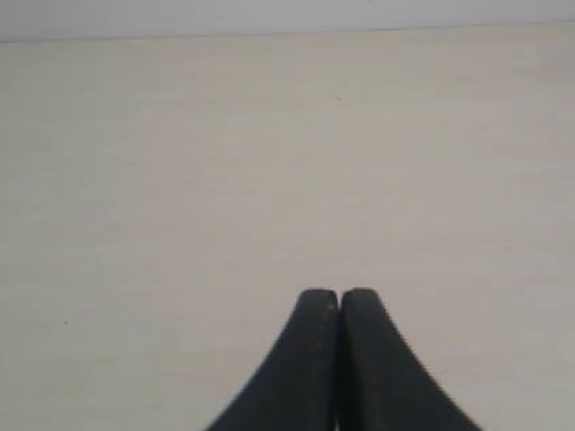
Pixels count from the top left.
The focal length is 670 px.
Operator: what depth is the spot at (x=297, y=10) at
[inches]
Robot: 26.2in
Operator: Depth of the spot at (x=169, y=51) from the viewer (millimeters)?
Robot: 644mm
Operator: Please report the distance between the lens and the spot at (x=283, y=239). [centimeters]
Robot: 41.8cm
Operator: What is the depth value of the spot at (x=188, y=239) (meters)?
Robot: 0.420m
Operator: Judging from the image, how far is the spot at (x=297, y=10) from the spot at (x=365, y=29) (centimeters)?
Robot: 7.4cm
